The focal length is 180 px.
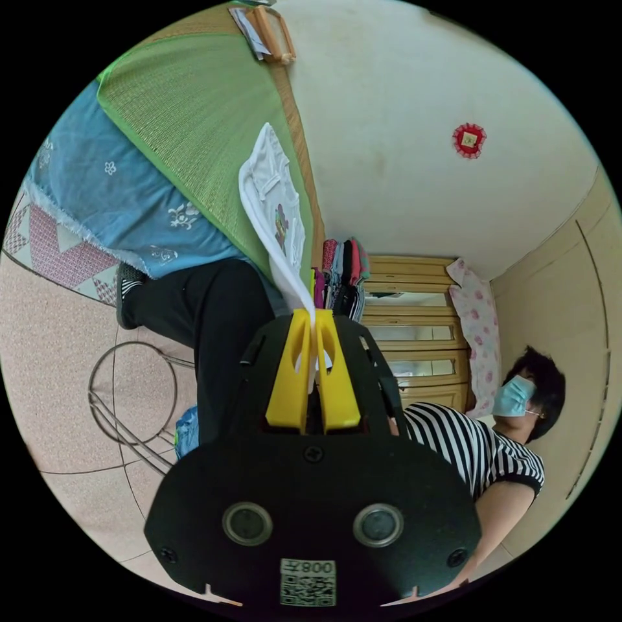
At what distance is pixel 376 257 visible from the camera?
2.067 meters

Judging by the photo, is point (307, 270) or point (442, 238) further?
point (442, 238)

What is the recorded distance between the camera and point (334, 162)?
1028 mm

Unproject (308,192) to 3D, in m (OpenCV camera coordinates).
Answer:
(-0.027, -0.831, 1.060)

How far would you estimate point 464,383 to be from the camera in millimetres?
1564

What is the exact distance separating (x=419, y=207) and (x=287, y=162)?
4.335ft

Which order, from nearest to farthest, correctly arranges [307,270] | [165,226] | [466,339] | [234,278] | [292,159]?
[165,226]
[234,278]
[292,159]
[307,270]
[466,339]

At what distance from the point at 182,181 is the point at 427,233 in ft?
6.939

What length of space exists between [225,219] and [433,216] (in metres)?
1.843

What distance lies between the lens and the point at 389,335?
185.5 cm

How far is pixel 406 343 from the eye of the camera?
1.810 meters

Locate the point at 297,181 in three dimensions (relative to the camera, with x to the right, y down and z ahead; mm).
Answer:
(-78, -677, 768)

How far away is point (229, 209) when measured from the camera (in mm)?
295

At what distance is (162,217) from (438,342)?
2.302m

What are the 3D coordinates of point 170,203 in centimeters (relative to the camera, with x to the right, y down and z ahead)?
(-21.4, -17.0, 19.2)

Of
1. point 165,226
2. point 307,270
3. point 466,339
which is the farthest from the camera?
point 466,339

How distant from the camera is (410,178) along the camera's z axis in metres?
1.035

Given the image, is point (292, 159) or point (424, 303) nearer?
point (292, 159)

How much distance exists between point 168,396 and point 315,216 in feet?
4.898

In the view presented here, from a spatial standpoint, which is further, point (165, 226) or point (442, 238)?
point (442, 238)

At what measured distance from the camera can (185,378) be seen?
2.449ft

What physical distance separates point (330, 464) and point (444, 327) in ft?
7.495

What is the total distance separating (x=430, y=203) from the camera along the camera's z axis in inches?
48.05
